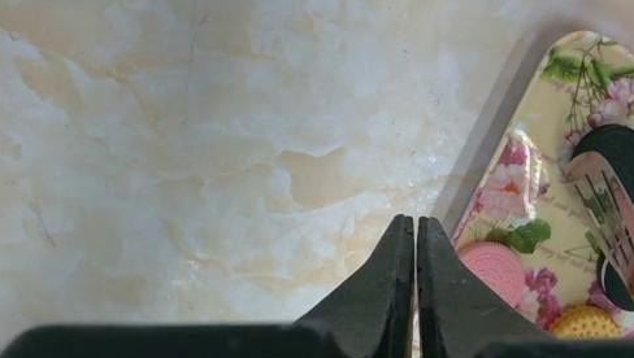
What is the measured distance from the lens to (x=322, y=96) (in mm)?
253

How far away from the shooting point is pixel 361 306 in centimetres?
8.8

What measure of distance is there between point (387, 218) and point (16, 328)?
16.6 cm

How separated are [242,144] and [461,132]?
4.05 inches

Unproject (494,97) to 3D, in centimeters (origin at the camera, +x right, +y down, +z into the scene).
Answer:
(8.7, -4.0, 26.3)

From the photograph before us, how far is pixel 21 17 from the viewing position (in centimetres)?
23.1

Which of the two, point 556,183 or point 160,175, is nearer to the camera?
point 160,175

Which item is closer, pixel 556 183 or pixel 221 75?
pixel 221 75

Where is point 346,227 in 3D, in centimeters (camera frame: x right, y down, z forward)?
(1.5, 2.3, 27.1)

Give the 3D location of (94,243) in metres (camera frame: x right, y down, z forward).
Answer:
(-0.092, 0.027, 0.257)

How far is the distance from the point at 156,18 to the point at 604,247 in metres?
0.243

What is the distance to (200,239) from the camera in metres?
0.263

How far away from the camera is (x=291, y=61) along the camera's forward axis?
24.7 cm

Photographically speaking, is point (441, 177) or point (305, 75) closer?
point (305, 75)

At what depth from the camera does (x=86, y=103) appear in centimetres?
24.2

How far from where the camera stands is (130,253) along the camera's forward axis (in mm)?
261

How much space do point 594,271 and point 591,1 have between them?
0.479ft

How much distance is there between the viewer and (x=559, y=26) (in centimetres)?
25.8

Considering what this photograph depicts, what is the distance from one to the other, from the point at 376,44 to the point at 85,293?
166 mm

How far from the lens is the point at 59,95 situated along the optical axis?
240 millimetres

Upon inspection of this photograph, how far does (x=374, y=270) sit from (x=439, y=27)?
0.176 m
